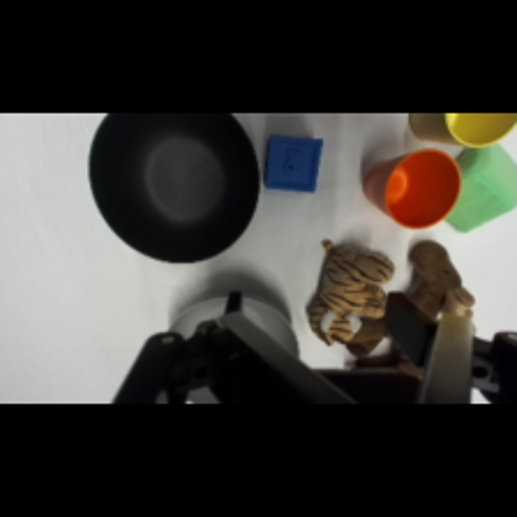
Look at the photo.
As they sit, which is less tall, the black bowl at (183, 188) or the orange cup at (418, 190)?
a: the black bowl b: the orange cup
a
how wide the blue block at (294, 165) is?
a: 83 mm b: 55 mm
b
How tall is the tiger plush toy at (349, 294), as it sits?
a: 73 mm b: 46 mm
a
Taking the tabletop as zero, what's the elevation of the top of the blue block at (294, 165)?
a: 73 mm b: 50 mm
b
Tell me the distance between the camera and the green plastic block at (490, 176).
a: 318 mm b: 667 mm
a
